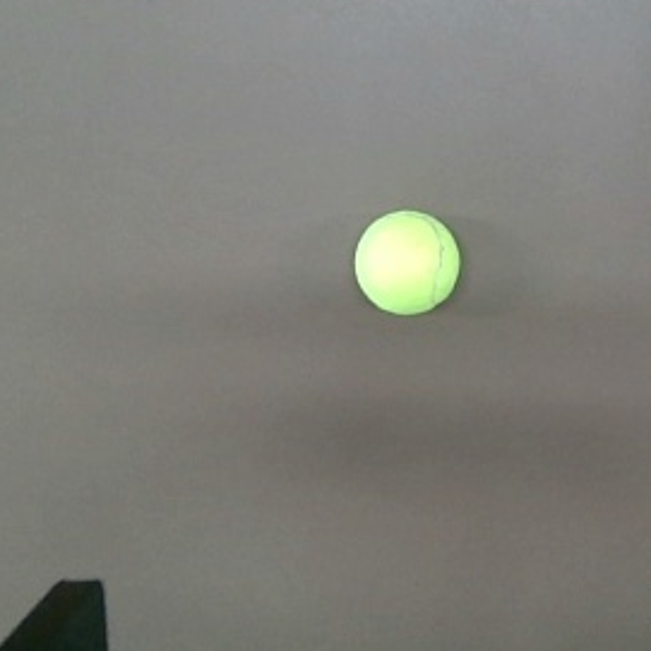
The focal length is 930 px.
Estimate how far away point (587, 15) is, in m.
0.60
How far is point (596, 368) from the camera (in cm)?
64.1
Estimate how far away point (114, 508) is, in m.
0.67
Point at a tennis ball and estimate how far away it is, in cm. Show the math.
Location: (404, 255)
Endpoints: (354, 263), (460, 263)
Size in pixels = 460 - 354 = 106 px
True size ≈ 6.6 cm
Distance from the camera = focal length · true size / size in pixels = 930 · 6.6 / 106 = 57.9 cm
